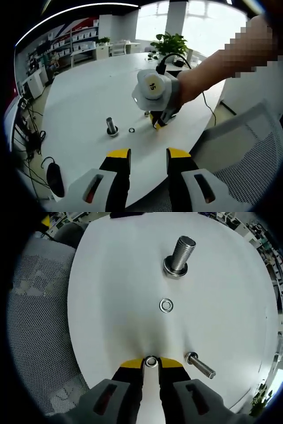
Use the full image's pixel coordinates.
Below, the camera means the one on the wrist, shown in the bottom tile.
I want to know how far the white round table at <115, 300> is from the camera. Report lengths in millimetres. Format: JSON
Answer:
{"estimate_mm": 131}
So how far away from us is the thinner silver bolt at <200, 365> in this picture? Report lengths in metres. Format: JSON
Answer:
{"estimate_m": 0.088}
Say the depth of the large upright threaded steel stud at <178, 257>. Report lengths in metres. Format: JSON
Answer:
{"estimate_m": 0.088}
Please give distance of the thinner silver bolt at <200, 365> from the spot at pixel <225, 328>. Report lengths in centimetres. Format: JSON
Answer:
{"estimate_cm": 9.8}
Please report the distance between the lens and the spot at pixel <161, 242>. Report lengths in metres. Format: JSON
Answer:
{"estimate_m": 0.138}
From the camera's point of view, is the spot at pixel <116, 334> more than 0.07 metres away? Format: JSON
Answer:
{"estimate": true}
